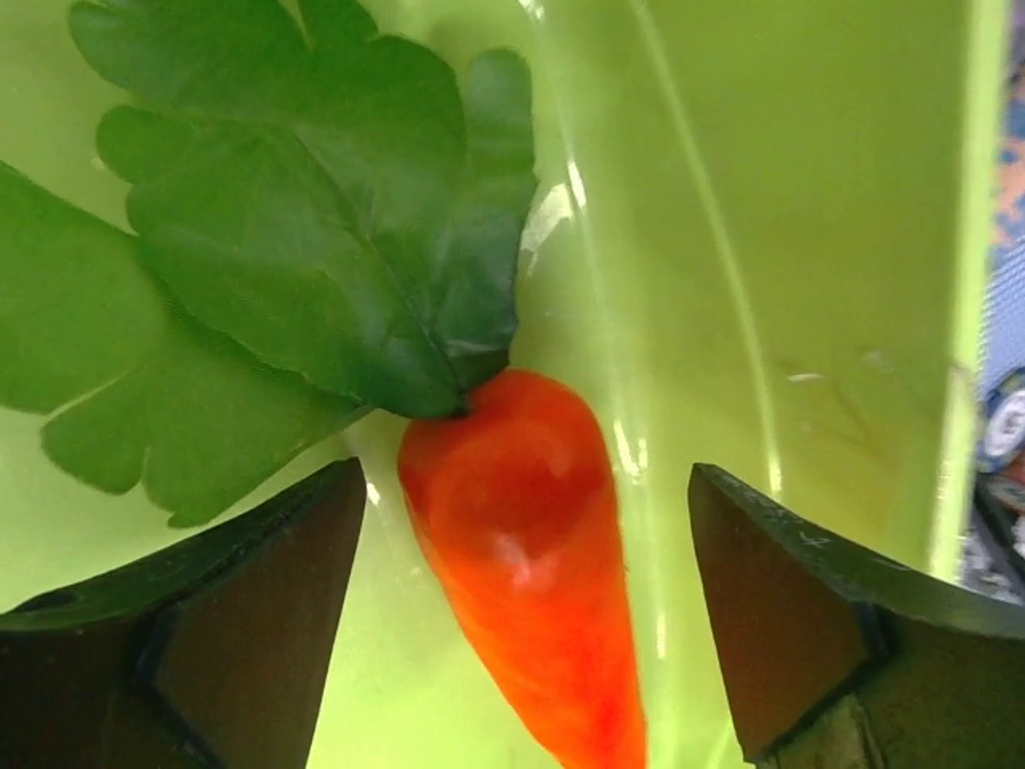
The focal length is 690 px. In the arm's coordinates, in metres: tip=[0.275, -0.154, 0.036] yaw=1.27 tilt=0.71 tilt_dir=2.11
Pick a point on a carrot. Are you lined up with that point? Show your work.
Carrot: at (529, 547)
Spot straight below the gripper: (521, 478)
Offset right in the picture ≈ -0.006 m
Offset up in the picture ≈ -0.009 m
Picture right, in the arm's axes = (cos(yaw), sin(yaw)) = (cos(1.27), sin(1.27)) = (0.296, 0.955)
Picture up, in the arm's axes = (-sin(yaw), cos(yaw)) = (-0.955, 0.296)
Move = offset right · picture right + offset up · picture up = -0.006 · (0.296, 0.955) + (-0.009) · (-0.955, 0.296) = (0.007, -0.008) m
Target = tip + move = (0.275, -0.154) + (0.007, -0.008) = (0.282, -0.162) m
Distance to move = √(0.007² + (-0.008)²) = 0.011 m
Lined up (within 0.02 m)? 0.011 < 0.02, so yes
